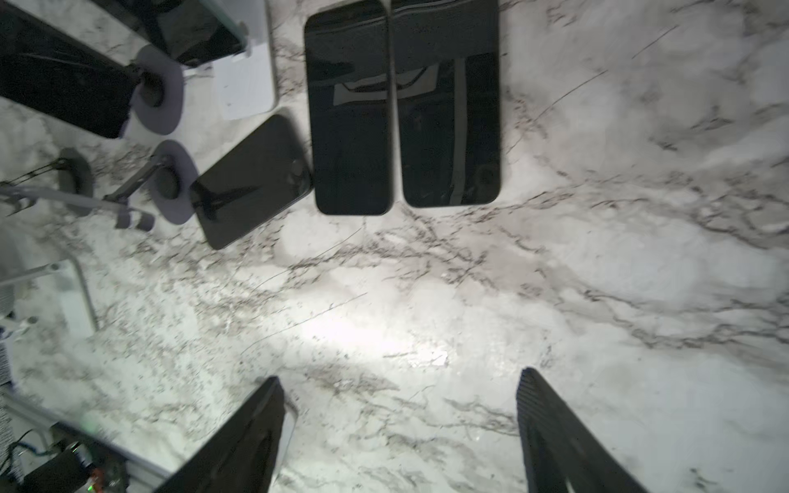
Input: Nudging the dark phone at (259, 178) so it sits further from the image's vertical centre line means moving it which way, right or left?
Output: Left
Input: To fix the centring error on the white stand at (245, 81), should the camera be rotated left or right?
Output: Left
Input: From the point of view of a person staring straight into this camera, is the dark phone at (259, 178) toward their left or right?
Output: Right
